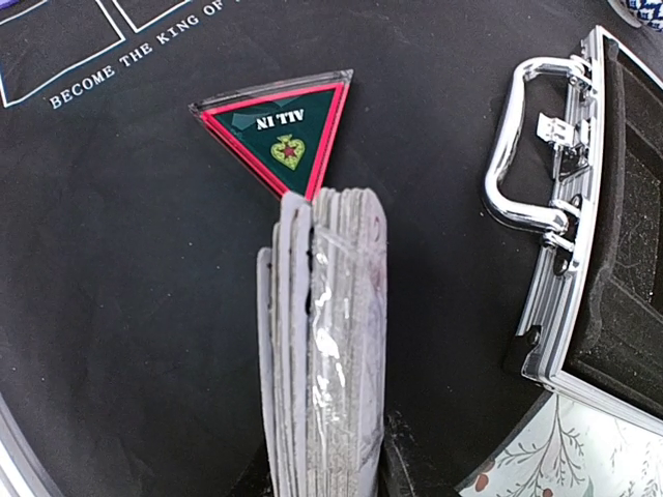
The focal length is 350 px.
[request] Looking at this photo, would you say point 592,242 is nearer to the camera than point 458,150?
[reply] yes
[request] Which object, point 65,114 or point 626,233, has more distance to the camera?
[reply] point 626,233
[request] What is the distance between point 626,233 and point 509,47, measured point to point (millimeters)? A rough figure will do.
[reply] 122
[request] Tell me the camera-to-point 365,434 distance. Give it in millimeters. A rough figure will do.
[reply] 68
